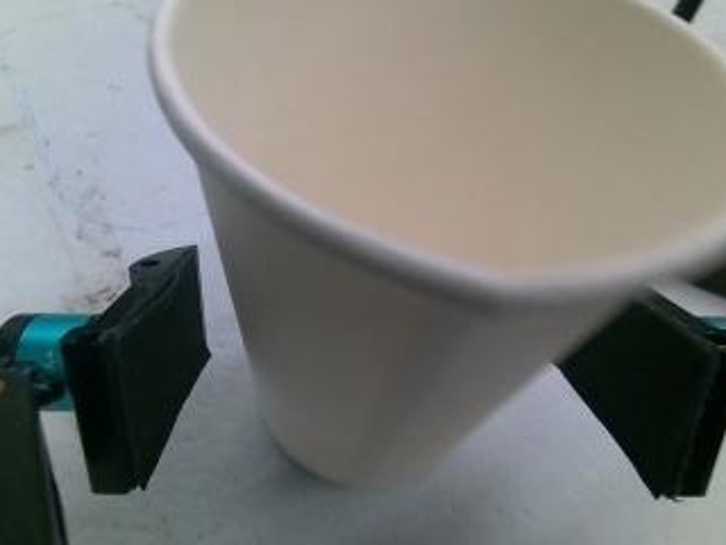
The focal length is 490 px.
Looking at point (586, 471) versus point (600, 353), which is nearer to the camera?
point (600, 353)

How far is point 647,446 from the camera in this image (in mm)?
77

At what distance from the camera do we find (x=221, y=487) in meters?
0.11

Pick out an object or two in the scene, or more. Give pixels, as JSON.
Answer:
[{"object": "single white paper cup", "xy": [398, 228]}]

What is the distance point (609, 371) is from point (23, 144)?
207 millimetres

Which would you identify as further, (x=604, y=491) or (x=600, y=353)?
(x=604, y=491)

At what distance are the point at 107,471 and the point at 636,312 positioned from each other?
0.08 metres

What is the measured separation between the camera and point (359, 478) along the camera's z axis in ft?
0.35

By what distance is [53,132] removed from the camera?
0.613 feet

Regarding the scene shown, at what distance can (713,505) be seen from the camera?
0.12 metres

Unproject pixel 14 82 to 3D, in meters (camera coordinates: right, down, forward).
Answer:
(-0.152, -0.083, 0.205)

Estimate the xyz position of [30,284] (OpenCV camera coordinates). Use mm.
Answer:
(-99, 4, 140)

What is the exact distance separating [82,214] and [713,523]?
19.7 centimetres

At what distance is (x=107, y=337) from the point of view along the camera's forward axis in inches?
2.53

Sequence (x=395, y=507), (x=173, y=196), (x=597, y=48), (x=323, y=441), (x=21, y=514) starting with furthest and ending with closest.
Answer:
1. (x=173, y=196)
2. (x=395, y=507)
3. (x=323, y=441)
4. (x=597, y=48)
5. (x=21, y=514)

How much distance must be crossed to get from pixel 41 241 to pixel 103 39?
0.14 metres

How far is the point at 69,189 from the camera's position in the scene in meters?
0.17

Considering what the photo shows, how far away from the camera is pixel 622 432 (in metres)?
0.08
